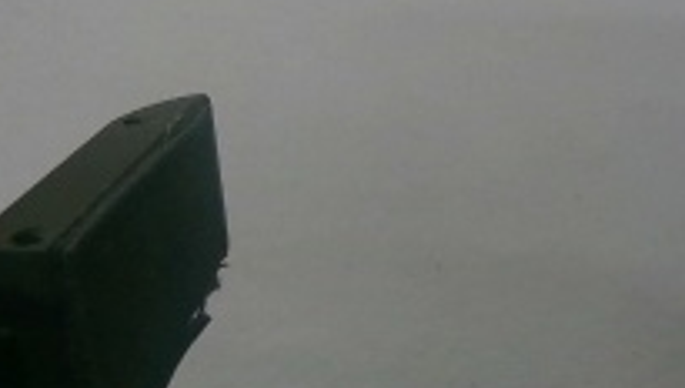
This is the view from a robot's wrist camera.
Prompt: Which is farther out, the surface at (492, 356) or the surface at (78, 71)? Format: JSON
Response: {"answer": "surface at (78, 71)"}

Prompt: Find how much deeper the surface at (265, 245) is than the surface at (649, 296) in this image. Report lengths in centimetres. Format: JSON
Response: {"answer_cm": 2.4}

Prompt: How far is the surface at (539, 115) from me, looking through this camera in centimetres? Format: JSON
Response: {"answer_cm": 15.5}

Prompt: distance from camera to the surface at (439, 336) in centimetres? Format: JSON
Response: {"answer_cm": 13.9}

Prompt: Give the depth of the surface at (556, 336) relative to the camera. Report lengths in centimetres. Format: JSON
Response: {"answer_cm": 13.3}

